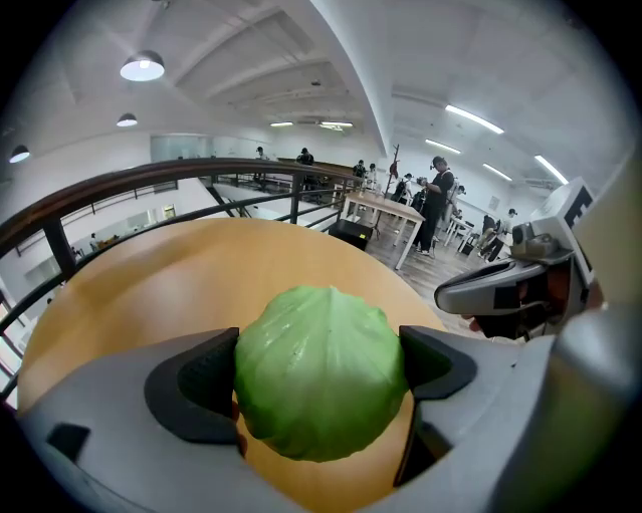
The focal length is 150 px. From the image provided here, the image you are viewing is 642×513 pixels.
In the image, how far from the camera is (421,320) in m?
0.28

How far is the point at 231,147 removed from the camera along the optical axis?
4967mm

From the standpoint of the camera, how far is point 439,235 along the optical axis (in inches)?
157.17

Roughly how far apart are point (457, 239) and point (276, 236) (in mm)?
6701

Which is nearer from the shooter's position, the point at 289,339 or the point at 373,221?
the point at 289,339

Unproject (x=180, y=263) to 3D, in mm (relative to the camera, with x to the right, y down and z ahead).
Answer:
(-344, 18, 292)

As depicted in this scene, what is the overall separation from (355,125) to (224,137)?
5.22 m

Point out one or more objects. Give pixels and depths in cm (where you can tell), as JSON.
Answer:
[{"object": "person", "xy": [436, 196]}, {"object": "round green cabbage", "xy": [321, 371], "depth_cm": 5.5}]

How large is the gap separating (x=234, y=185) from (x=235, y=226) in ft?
18.90

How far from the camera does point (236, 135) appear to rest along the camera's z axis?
191.94 inches

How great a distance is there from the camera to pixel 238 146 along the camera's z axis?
5177 mm

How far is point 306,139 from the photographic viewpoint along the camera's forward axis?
533.1cm

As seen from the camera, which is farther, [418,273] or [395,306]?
[418,273]

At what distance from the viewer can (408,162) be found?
4858mm

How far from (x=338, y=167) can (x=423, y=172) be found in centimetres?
342.0

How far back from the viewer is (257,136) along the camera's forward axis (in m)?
5.61

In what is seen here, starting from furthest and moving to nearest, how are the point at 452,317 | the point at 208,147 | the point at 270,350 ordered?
the point at 208,147 → the point at 452,317 → the point at 270,350

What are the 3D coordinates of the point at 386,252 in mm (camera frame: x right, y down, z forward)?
(1088, -67, 2410)
